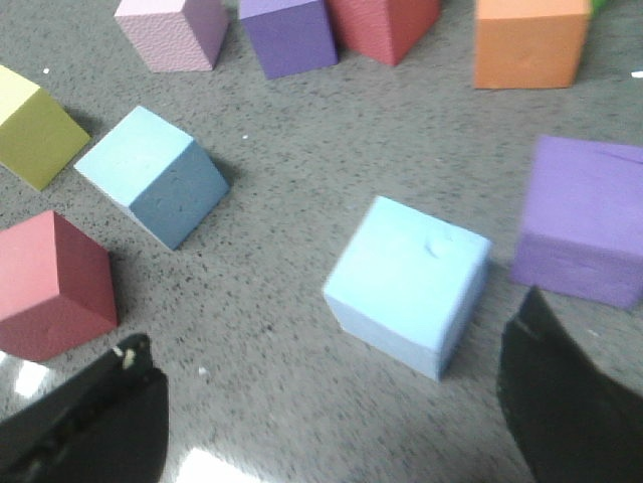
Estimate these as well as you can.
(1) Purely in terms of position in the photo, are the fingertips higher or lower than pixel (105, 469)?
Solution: higher
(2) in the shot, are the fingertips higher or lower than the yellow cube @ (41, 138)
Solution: lower
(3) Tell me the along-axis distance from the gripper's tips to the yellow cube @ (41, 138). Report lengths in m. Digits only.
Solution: 0.280
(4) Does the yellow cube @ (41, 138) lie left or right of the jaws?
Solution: left
